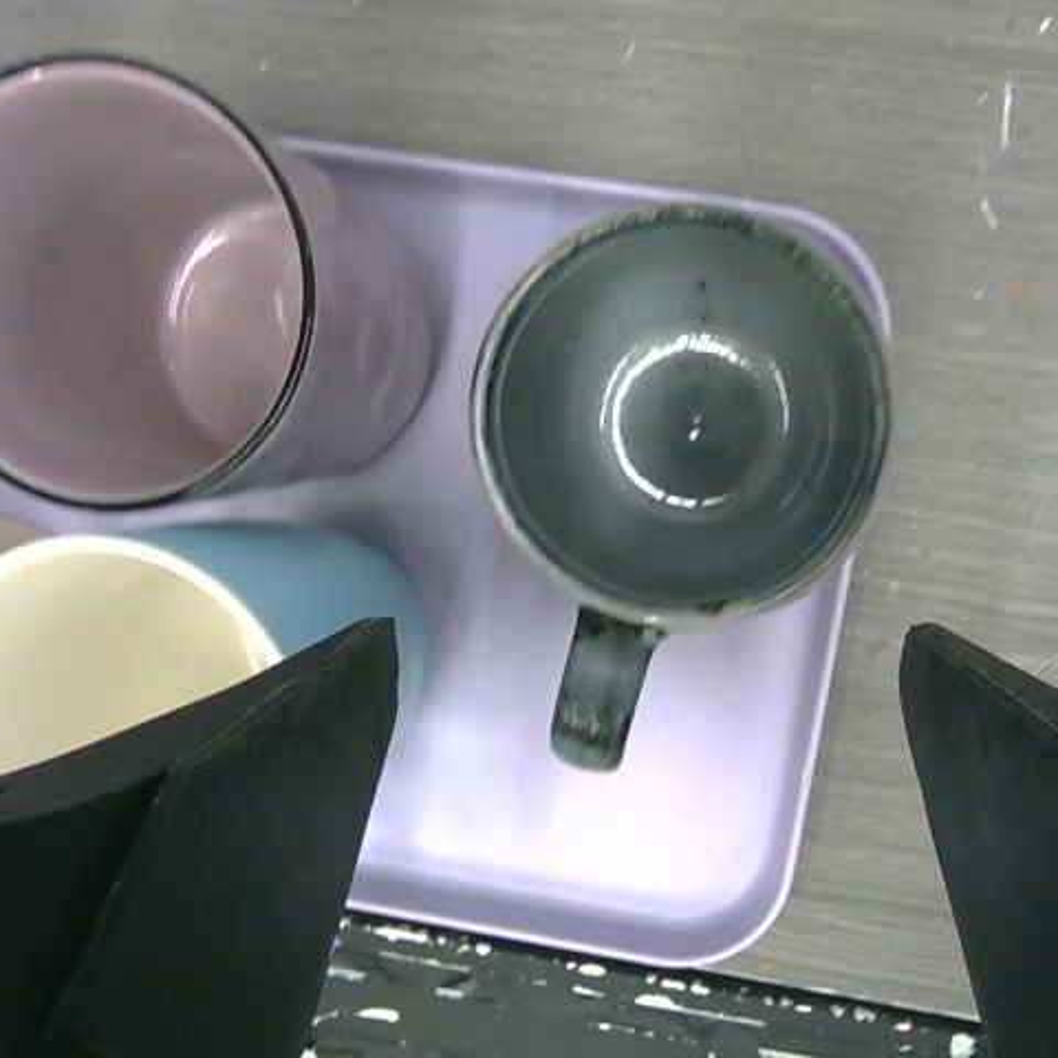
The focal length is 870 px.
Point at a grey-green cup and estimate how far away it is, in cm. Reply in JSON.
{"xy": [682, 395], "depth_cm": 22.9}
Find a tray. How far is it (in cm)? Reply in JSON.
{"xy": [657, 860], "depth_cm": 26.6}
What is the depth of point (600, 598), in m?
0.167
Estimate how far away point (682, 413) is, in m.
0.230
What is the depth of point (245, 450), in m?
0.171
